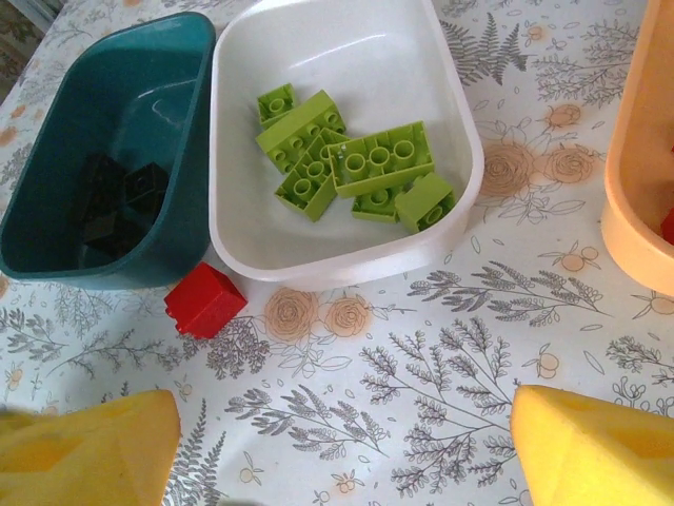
**Question:** Reading the photo left to right like a line of English text, do you come to the teal tub at (58, 258) after or before the photo's centre?
**Answer:** Before.

**Question:** Which side of centre, left or right, is the only one the part of the teal tub at (58, 258) is present in?
**Answer:** Left.

